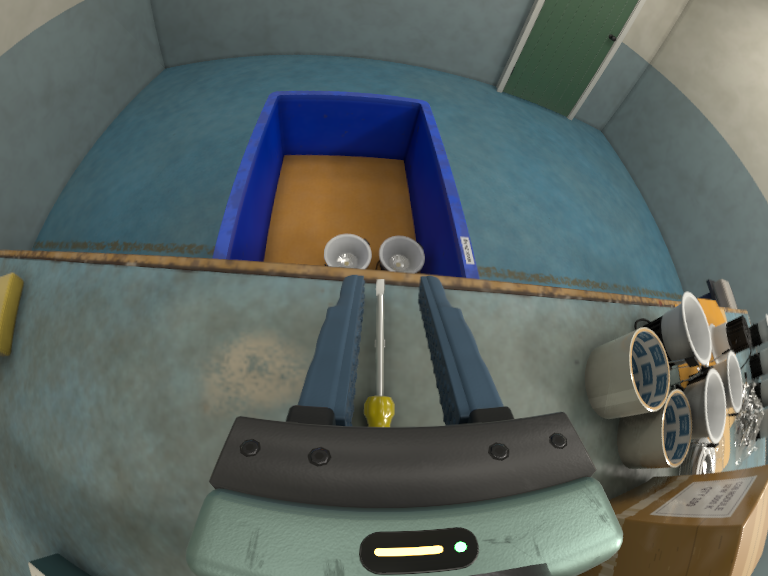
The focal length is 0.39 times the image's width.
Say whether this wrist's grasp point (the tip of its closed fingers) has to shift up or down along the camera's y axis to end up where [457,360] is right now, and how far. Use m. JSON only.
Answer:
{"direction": "down", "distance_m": 0.024}

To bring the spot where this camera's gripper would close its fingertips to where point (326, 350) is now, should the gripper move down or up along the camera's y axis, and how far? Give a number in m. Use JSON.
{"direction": "down", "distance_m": 0.021}

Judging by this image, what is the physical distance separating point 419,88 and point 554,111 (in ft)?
4.833

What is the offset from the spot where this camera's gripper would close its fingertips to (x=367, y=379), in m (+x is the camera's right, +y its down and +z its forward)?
(-0.017, 0.068, 0.045)

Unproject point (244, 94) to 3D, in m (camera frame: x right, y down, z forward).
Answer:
(-0.943, -1.308, 1.547)

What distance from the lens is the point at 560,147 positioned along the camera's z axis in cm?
187.5

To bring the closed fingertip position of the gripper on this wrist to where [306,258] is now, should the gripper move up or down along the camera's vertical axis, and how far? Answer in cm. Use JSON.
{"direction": "up", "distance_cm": 6.4}

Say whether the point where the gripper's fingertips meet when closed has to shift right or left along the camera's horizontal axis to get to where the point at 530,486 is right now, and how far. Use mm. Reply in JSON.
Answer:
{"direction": "right", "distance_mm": 24}

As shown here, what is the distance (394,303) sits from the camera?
0.796 ft

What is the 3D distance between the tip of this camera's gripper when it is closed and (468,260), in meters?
0.309

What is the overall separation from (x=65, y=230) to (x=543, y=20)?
355.4 cm

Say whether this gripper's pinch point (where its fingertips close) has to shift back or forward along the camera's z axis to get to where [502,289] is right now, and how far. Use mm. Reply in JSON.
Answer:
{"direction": "forward", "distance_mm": 99}

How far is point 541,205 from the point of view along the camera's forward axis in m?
1.481

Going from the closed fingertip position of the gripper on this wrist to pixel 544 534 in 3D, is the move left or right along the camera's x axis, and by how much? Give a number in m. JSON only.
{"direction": "right", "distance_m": 0.023}

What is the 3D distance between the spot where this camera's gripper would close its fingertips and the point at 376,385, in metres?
0.076

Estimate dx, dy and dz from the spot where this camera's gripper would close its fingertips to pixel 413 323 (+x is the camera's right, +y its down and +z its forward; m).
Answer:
(0.020, 0.028, 0.070)

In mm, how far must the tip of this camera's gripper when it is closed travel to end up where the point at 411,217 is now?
581

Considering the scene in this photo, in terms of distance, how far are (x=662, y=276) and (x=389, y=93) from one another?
2403 mm

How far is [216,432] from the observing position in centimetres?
17.5

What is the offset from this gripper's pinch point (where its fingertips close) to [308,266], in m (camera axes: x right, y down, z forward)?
(-0.068, -0.019, 0.076)
